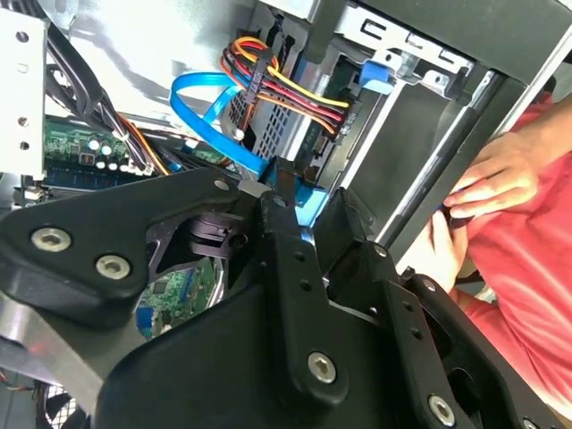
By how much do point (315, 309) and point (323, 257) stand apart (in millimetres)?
59

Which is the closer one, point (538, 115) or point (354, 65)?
point (354, 65)

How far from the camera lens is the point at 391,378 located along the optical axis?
0.073 meters

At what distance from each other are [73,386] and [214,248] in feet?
0.176

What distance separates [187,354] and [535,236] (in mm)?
772

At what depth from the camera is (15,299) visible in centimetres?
6.2

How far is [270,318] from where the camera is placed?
7.5 cm

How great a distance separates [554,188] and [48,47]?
2.443 feet

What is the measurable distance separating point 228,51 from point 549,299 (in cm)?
72.5

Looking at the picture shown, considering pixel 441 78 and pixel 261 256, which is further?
pixel 441 78

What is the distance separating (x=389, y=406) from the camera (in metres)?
0.069

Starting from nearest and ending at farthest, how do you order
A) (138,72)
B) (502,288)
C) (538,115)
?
(138,72)
(538,115)
(502,288)

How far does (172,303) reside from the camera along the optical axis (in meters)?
0.440

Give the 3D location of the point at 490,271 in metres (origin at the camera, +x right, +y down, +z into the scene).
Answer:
(0.424, 0.120, 0.724)

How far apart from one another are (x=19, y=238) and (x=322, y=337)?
0.058 m

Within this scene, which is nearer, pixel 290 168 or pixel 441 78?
pixel 290 168

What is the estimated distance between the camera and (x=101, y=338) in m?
0.064

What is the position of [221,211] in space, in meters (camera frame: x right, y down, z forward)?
(-0.019, 0.000, 0.108)

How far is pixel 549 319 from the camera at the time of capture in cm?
63.5

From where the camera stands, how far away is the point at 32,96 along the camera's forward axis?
125 millimetres

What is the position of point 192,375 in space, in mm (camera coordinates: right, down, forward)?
(-15, 27, 59)

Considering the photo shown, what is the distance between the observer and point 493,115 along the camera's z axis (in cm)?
19.4

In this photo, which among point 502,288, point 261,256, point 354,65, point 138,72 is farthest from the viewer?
point 502,288
